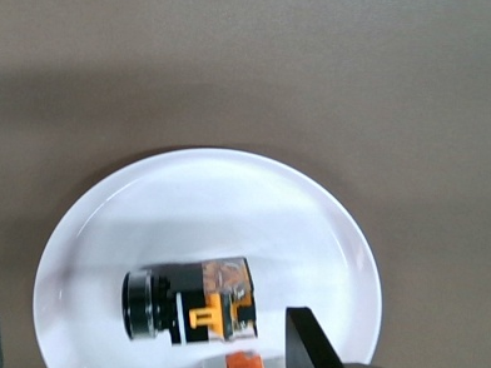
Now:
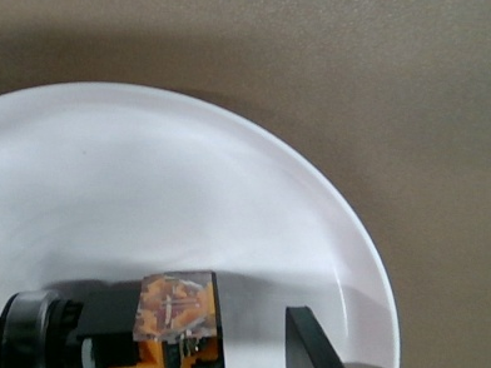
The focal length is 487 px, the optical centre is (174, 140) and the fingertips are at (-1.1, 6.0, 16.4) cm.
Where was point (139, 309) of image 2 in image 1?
[204, 278]
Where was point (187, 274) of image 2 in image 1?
[228, 259]
